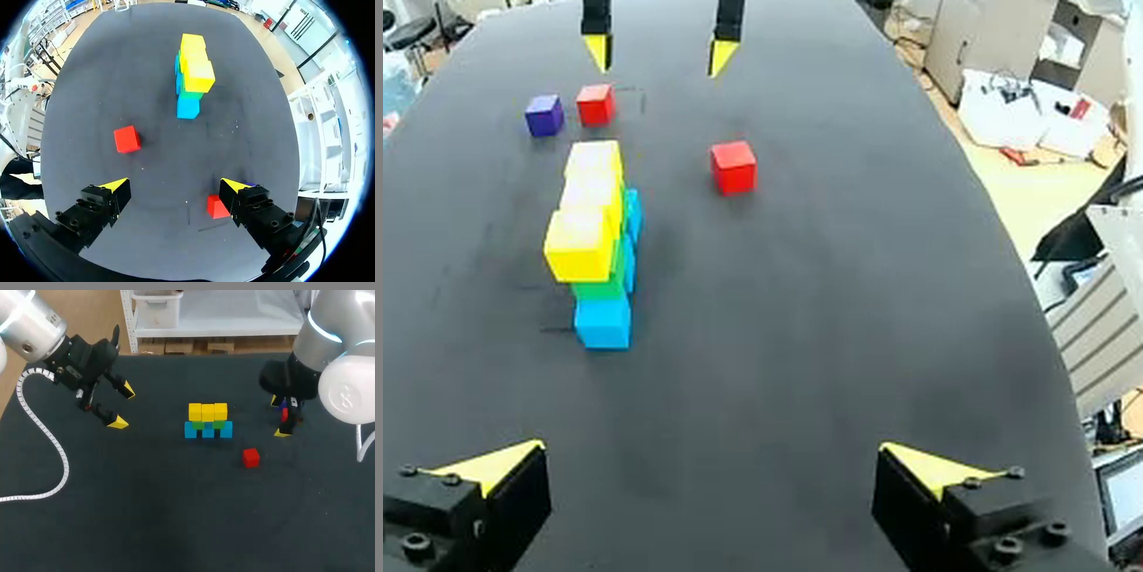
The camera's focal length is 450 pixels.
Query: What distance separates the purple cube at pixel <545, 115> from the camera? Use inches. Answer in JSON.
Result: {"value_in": 15.4}
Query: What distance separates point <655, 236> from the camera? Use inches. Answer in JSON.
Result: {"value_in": 13.6}
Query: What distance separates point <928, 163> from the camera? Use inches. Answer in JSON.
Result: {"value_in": 16.9}
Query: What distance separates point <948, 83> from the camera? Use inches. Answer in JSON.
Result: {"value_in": 74.1}
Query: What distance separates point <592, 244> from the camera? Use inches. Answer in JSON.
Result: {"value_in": 9.0}
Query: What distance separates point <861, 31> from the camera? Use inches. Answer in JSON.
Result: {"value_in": 23.8}
